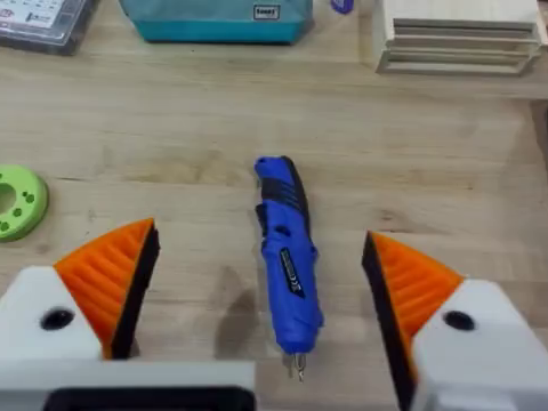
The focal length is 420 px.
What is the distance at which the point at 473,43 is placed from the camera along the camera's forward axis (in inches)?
20.25

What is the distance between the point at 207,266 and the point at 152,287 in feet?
0.200

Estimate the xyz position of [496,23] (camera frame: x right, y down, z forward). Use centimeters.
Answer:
(26.3, -21.7, 51.0)

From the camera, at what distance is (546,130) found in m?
0.522

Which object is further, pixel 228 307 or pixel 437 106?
pixel 437 106

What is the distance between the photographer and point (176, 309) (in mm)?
428

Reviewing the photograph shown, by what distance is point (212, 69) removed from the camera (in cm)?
54.0

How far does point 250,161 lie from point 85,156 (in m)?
0.199

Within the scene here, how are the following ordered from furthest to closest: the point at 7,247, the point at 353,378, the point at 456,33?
the point at 456,33
the point at 7,247
the point at 353,378

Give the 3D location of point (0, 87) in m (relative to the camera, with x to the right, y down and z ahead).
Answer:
(-0.355, -0.154, 0.520)

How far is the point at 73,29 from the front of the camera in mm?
529

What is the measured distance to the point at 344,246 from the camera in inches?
18.12

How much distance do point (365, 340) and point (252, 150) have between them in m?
0.244

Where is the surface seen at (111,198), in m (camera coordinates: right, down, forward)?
(-0.187, -0.009, 0.470)

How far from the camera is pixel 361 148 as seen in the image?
504 mm

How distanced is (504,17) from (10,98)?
0.616m

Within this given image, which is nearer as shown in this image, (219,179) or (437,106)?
(219,179)

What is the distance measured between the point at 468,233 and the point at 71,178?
1.491ft

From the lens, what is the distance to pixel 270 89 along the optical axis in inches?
20.92

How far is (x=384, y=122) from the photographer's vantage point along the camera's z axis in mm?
519

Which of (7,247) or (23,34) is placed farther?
(23,34)

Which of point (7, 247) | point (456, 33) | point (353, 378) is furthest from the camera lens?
point (456, 33)

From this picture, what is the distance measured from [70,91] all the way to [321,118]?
322mm
